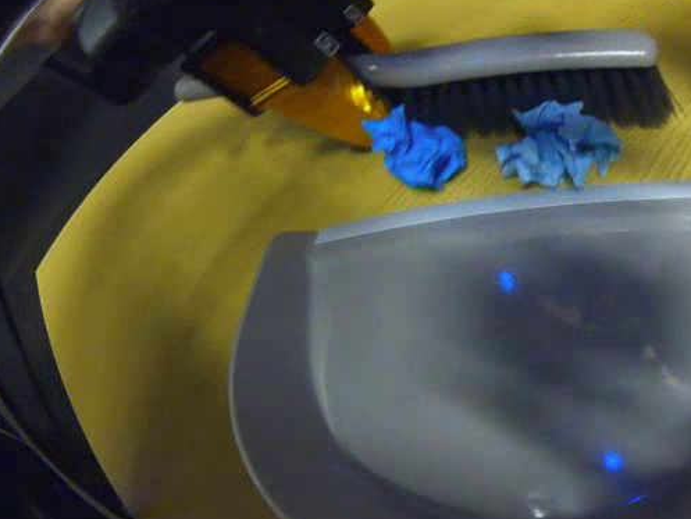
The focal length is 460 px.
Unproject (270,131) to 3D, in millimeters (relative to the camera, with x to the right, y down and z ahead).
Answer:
(-61, -106, 313)

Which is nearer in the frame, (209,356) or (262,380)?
(262,380)

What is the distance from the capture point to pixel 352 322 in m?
0.18

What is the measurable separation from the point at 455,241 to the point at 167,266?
0.679 feet

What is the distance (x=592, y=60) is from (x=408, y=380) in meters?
0.17

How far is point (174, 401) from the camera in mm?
228

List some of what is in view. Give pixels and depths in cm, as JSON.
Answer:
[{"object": "dustpan", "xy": [534, 379], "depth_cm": 13.2}]

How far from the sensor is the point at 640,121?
0.17 metres

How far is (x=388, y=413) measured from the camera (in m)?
0.15

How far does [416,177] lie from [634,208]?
0.10m

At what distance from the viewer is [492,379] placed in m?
0.14

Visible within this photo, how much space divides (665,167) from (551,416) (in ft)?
0.42

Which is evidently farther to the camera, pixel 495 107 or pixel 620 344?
pixel 495 107

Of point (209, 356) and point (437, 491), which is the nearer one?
point (437, 491)

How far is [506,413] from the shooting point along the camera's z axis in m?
0.13

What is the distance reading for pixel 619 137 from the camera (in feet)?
0.56

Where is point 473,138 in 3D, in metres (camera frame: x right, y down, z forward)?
(0.057, -0.069, 0.206)

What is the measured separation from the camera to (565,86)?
0.572 feet
